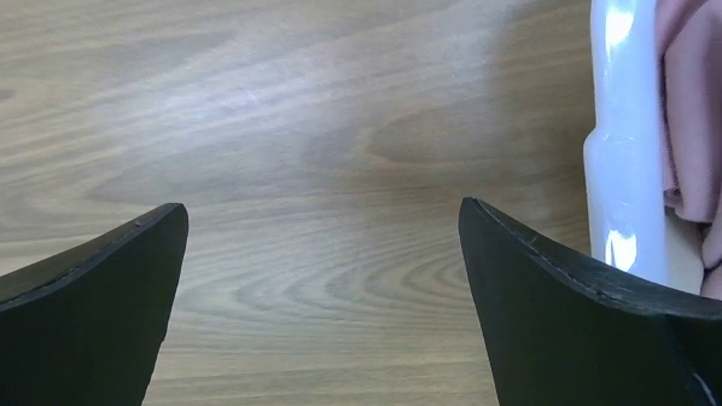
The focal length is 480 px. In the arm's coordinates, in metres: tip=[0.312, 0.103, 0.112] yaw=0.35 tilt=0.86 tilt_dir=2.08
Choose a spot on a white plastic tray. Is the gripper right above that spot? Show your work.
White plastic tray: pixel (626, 99)
Spot straight below the gripper: (361, 183)
Error right in the picture ≈ 0.082 m
Error up in the picture ≈ 0.032 m
Picture right, in the arm's axes = (cos(yaw), sin(yaw)) = (cos(0.35), sin(0.35)) = (0.939, 0.343)
Picture up, in the arm's axes = (-sin(yaw), cos(yaw)) = (-0.343, 0.939)
Move = error right · picture right + error up · picture up = 0.082 · (0.939, 0.343) + 0.032 · (-0.343, 0.939) = (0.066, 0.058) m
Goal = tip + move = (0.312, 0.103) + (0.066, 0.058) = (0.378, 0.161) m
Length of the move = √(0.066² + 0.058²) = 0.088 m
Lined up (within 0.02 m)? 0.088 ≥ 0.02, so no
